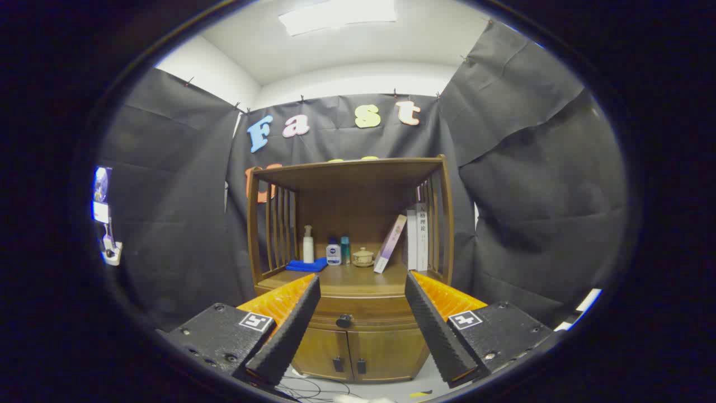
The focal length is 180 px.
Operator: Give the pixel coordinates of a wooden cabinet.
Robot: [358, 313]
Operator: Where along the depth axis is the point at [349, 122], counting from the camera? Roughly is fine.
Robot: ~128 cm.
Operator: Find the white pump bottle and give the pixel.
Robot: [309, 245]
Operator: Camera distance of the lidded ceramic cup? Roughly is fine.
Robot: ~68 cm.
